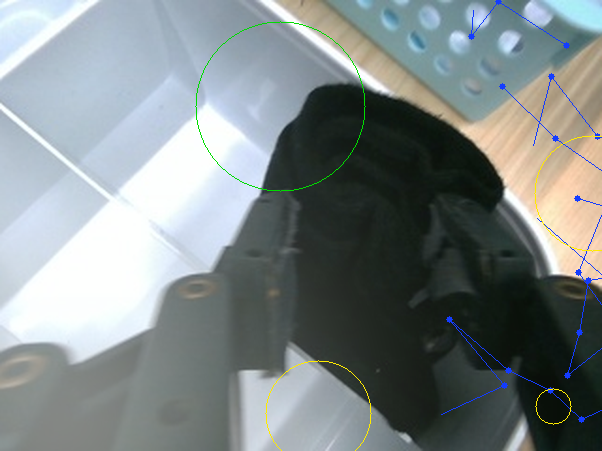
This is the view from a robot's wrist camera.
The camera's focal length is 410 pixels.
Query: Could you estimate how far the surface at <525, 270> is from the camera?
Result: ~70mm
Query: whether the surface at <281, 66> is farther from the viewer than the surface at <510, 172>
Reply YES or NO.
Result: NO
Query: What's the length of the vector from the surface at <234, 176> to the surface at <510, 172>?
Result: ~127mm
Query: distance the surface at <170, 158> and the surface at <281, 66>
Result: ~72mm
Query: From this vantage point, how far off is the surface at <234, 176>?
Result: ~175mm
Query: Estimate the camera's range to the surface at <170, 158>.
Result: ~175mm
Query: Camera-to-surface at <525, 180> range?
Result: ~184mm
